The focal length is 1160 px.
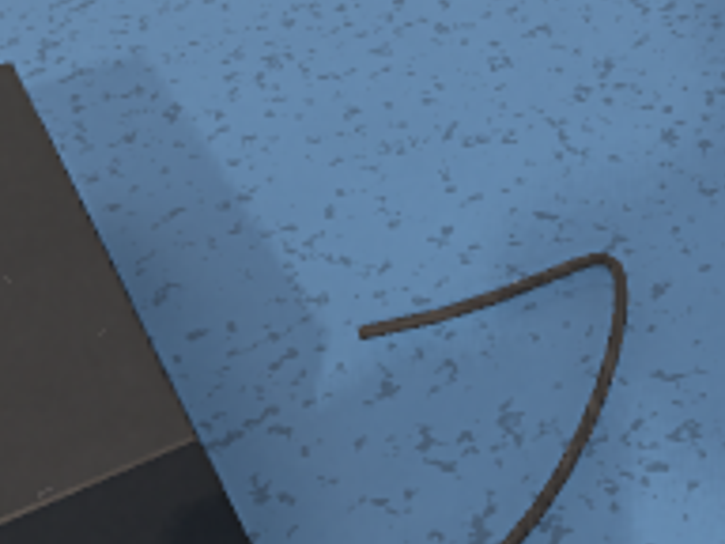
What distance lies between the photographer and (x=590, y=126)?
0.44 meters

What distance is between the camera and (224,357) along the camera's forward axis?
38.2 centimetres

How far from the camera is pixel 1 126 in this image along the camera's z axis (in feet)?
1.29

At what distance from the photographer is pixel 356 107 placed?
0.48 meters

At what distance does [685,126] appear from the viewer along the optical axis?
42.9cm
